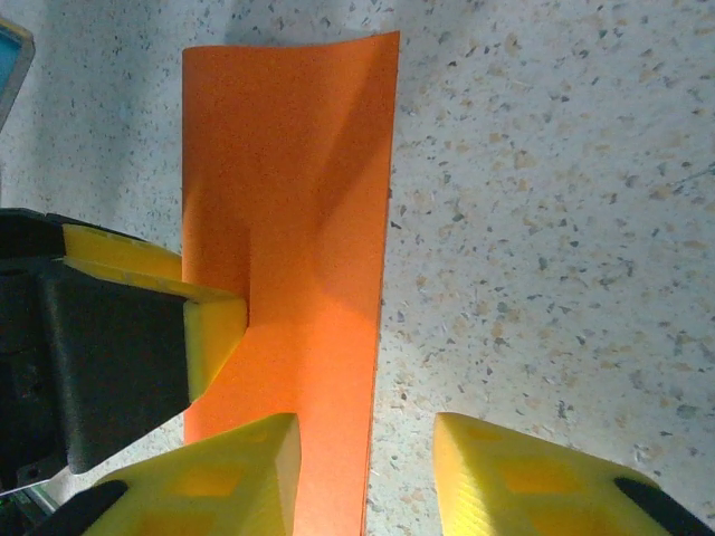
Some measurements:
Whether the orange sheet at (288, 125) is to the gripper's right.
=> Nope.
camera image wise should i go up or down to be aiming at the orange sheet
Tell me briefly.
=> Looks like up.
Would a 0.04 meters advance of the TCP along its approach vector fall short of the orange sheet?
=> Yep.
